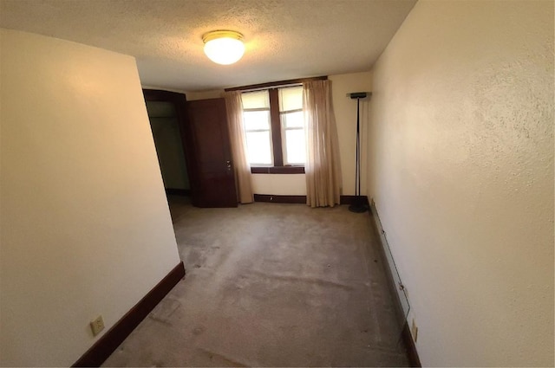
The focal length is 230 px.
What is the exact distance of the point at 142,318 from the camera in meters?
1.94

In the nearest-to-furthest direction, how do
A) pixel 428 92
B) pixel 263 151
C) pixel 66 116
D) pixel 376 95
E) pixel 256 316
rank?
pixel 428 92 → pixel 66 116 → pixel 256 316 → pixel 376 95 → pixel 263 151

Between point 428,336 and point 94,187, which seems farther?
point 94,187

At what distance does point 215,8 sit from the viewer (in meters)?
1.22

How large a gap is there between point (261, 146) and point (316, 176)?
1.19 m

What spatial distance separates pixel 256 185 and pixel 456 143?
3.75 m

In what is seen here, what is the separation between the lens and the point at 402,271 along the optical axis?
178 cm

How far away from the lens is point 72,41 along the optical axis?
1493mm

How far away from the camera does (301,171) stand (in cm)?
411

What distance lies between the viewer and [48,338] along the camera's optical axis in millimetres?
1345

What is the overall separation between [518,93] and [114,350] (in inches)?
103

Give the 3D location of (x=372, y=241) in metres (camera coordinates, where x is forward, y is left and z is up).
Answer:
(2.87, -1.21, -0.73)

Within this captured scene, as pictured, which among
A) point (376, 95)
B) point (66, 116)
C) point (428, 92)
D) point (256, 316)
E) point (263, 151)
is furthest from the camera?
point (263, 151)

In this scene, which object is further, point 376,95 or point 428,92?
point 376,95

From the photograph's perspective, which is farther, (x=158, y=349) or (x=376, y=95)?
(x=376, y=95)

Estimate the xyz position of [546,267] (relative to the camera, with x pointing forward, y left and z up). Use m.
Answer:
(0.50, -0.60, -0.18)

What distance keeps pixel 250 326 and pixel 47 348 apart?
4.11 ft

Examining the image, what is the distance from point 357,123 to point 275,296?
2844 mm

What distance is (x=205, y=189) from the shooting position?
4.38 meters

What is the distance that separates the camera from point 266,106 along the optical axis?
4.00 metres

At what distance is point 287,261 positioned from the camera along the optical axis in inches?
102

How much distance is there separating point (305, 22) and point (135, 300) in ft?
8.27

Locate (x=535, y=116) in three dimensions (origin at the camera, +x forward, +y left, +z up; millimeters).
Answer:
(524, -601, 158)
